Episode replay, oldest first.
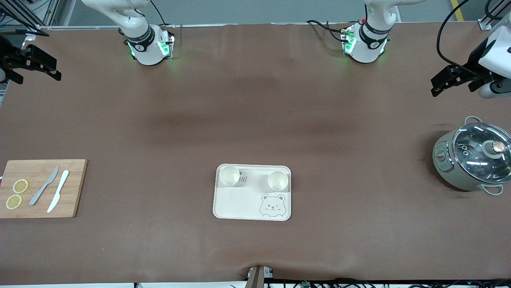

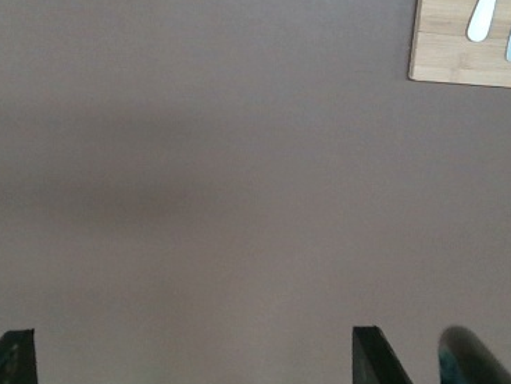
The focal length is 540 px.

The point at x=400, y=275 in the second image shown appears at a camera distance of 0.710 m.
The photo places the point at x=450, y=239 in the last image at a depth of 0.698 m.
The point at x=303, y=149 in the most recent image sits 0.658 m from the camera.
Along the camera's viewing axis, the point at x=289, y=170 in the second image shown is 0.665 m out.
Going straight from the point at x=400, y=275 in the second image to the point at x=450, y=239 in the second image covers 0.078 m.
